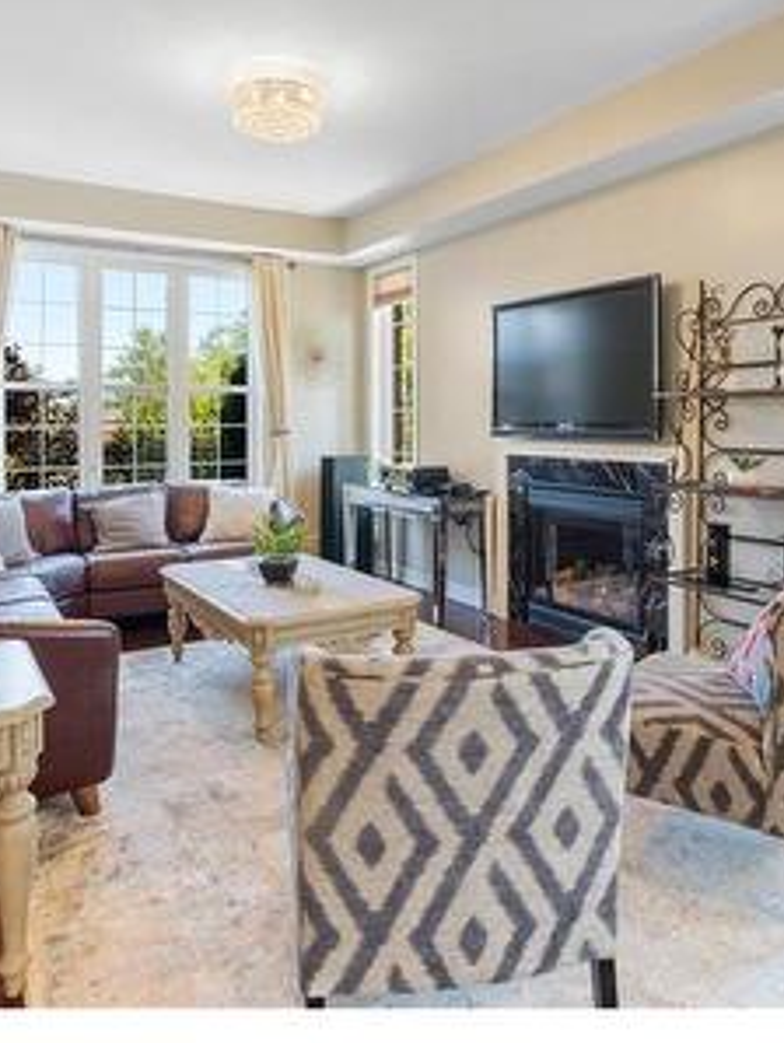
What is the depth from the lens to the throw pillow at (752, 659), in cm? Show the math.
Edge pixels: (770, 601), (764, 705)
Actual size across the view ≈ 30.2 cm
Size in the image = sqrt((770 - 764)^2 + (705 - 601)^2) = 104 px
Focal length ≈ 780 px
Depth = focal length * actual size / size in the image = 780 * 30.2 / 104 = 226.5 cm
